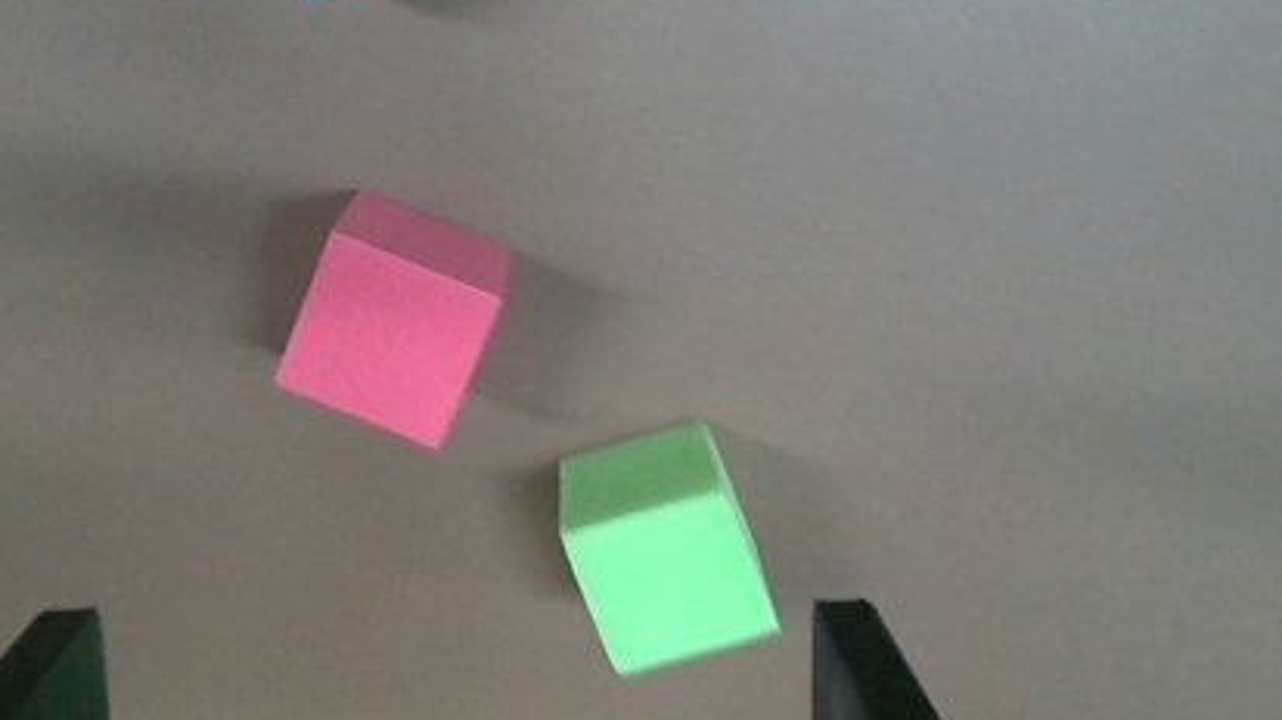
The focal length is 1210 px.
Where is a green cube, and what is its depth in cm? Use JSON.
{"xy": [665, 541], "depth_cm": 41.0}
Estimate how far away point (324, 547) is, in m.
0.48
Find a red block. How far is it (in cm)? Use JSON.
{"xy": [389, 321], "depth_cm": 40.0}
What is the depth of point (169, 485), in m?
0.48
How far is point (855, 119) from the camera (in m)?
0.44
